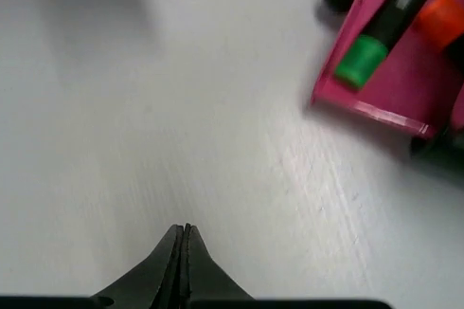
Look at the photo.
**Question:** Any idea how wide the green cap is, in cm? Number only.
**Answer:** 2.4

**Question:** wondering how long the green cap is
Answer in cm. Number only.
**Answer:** 3.7

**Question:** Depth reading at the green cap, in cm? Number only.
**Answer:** 27.5

